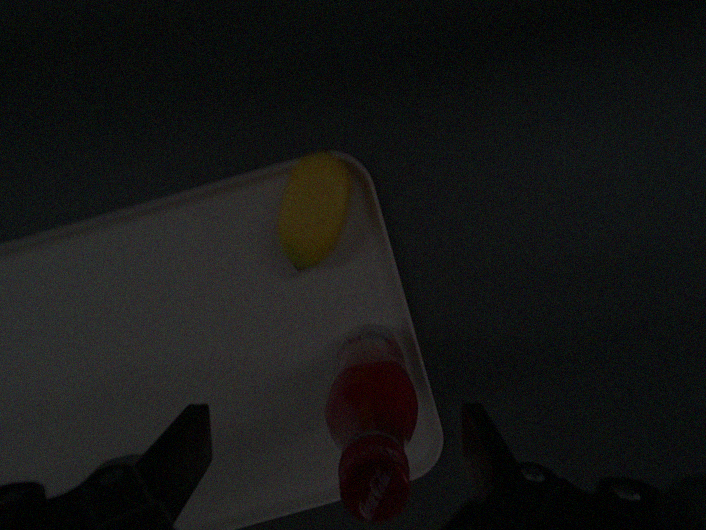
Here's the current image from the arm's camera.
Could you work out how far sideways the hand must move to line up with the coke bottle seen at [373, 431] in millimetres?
17 right
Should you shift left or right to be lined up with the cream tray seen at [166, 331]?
left
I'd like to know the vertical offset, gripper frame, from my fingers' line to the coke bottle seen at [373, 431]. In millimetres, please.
30 down
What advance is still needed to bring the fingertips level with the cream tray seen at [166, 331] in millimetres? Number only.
192
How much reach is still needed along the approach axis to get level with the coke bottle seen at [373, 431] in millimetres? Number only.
41
